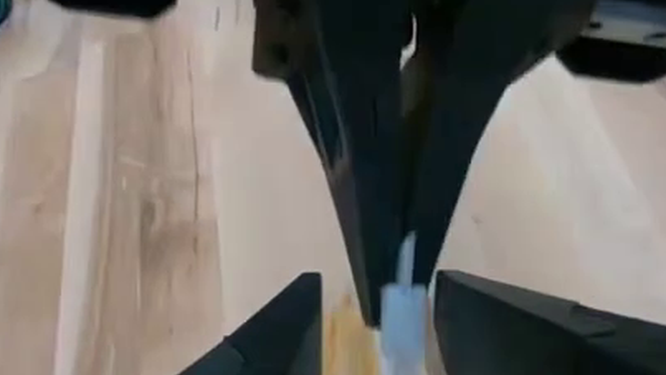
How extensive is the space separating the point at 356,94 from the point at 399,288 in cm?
4.3

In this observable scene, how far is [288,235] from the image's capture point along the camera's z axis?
285 mm

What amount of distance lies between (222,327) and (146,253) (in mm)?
63

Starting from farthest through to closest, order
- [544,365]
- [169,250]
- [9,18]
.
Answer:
[9,18]
[169,250]
[544,365]

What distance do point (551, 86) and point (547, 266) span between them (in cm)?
11.5

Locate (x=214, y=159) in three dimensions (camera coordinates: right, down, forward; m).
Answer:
(-0.070, -0.016, 0.315)

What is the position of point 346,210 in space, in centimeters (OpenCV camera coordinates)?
(0.3, 0.5, 12.5)

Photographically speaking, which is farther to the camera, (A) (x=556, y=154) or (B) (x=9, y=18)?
(B) (x=9, y=18)

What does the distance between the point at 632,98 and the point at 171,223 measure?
27.1 centimetres

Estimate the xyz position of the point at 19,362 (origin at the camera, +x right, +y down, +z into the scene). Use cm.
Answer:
(-15.8, 8.8, 26.3)

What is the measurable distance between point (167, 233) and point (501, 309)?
9.48 inches

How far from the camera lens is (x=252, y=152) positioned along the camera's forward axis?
31.5 centimetres

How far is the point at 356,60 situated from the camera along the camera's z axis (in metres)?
0.114

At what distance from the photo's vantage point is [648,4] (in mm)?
137

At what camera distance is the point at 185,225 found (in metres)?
0.294

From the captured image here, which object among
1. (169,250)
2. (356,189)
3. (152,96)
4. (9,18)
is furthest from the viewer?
(9,18)

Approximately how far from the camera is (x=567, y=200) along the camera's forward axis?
0.279 m

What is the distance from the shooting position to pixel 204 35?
1.214 ft

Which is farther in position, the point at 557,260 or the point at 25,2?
the point at 25,2

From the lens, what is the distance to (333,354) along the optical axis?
25.0cm

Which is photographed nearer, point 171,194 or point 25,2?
point 171,194

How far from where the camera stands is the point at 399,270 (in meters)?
0.117

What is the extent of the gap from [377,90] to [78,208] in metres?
0.250
